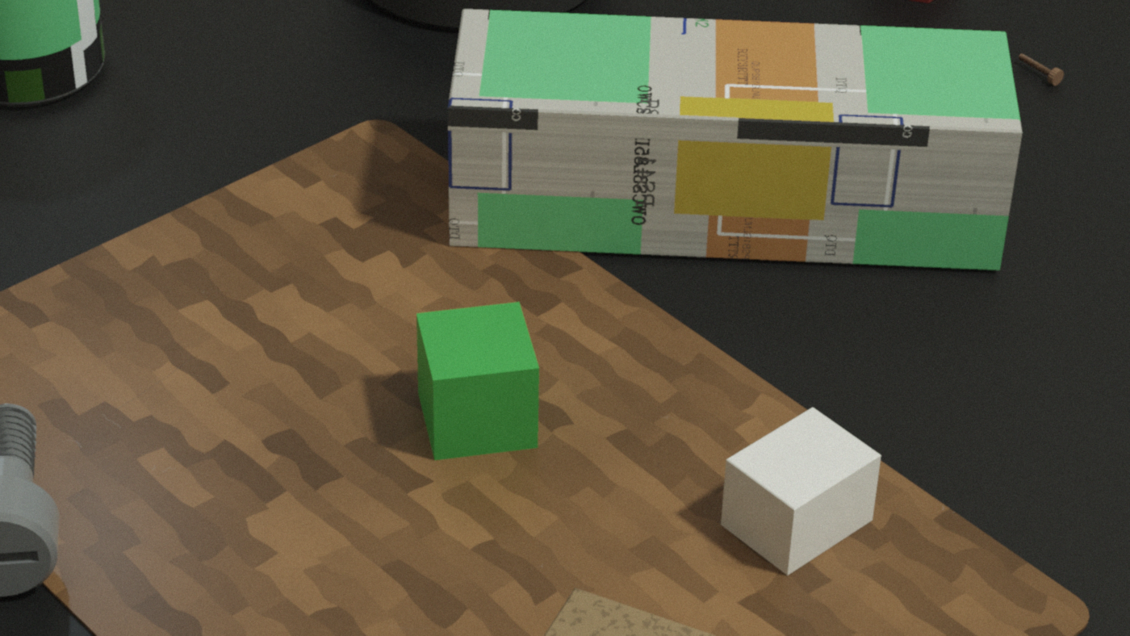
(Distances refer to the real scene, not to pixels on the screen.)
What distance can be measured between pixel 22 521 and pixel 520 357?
7.04 inches

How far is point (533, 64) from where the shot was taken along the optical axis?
95.8 centimetres

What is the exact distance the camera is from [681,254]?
3.195 feet

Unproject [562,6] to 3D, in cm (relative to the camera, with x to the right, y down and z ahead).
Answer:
(-0.1, -13.7, 110.4)

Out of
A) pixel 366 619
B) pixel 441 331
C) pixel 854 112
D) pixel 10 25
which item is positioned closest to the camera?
pixel 366 619

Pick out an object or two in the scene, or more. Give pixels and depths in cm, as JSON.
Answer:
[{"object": "bolt", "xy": [1051, 74], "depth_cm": 107.2}, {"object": "box", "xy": [732, 139], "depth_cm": 93.9}]

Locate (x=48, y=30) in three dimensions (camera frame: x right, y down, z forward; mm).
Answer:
(-212, -118, 1026)

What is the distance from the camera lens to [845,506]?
84.4 cm

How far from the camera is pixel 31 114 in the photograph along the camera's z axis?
104.5 cm

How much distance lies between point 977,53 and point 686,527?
0.783 ft

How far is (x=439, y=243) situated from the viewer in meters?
0.979

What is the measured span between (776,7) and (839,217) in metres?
0.190

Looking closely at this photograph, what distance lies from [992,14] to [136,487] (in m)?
0.465

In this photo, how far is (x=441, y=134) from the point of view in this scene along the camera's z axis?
3.409 ft

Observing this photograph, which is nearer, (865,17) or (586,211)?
(586,211)

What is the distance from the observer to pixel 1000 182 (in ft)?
3.101

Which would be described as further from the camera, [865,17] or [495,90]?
[865,17]

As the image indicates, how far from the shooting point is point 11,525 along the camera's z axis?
0.804m
